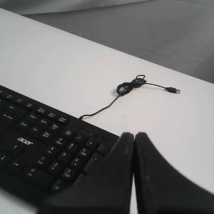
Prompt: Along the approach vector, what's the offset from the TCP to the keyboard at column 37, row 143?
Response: Looks like 161 millimetres.

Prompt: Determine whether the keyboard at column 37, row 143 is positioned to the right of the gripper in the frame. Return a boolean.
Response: false

